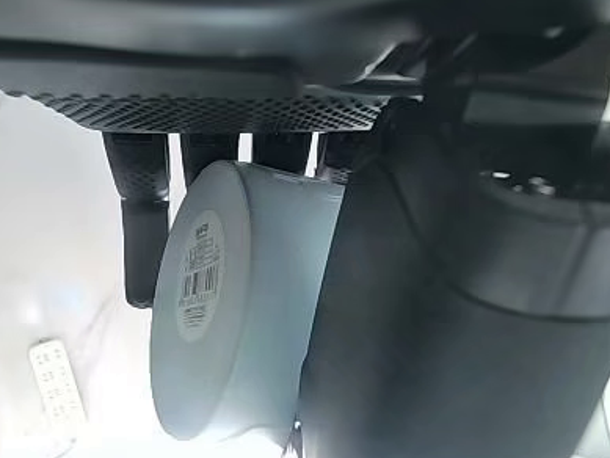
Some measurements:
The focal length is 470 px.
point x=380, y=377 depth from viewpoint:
6.6 cm
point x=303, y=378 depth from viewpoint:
8.5 cm
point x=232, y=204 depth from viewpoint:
9.7 cm
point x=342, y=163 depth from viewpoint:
13.5 cm
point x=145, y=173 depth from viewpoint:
14.2 cm
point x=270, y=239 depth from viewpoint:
8.9 cm
